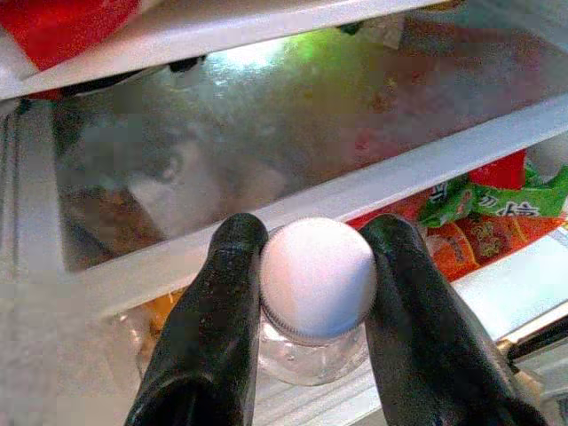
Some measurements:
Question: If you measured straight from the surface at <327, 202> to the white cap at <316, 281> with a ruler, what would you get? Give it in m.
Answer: I'd say 0.213 metres.

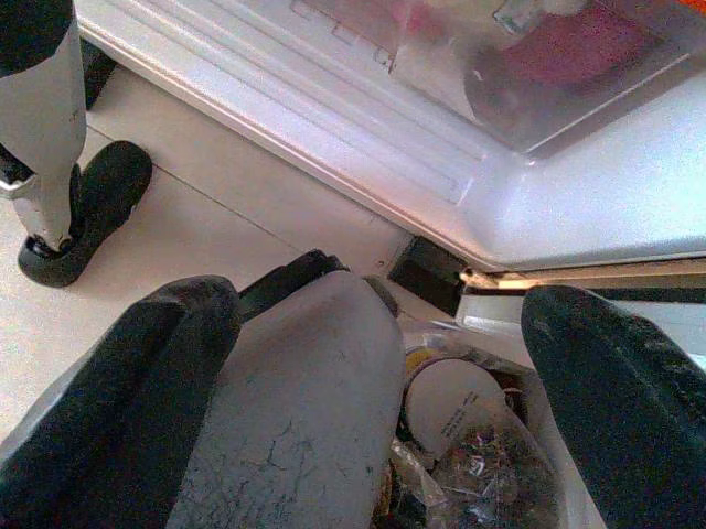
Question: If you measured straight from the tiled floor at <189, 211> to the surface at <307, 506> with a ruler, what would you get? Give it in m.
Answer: I'd say 0.540 metres.

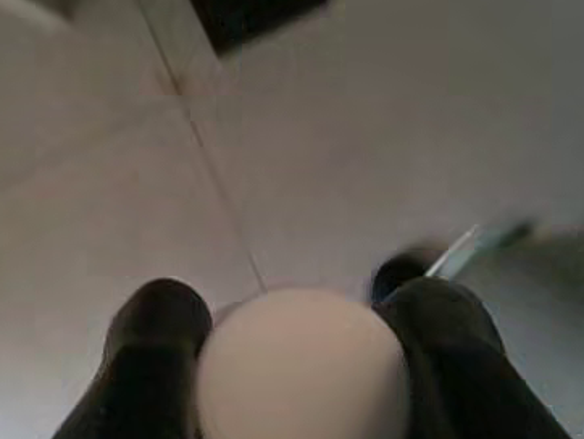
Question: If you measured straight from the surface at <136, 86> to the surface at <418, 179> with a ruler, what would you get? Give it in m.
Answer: I'd say 0.278 metres.

